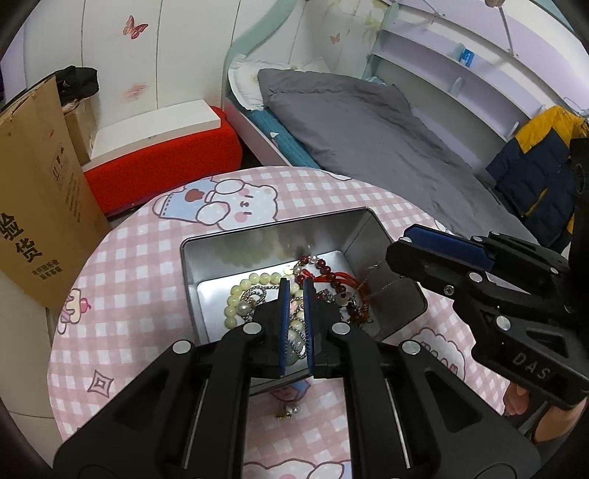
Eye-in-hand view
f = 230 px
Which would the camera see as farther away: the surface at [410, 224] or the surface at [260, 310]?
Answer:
surface at [410, 224]
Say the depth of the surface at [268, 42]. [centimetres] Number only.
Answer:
95.3
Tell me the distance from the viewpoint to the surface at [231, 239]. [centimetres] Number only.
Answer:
13.9
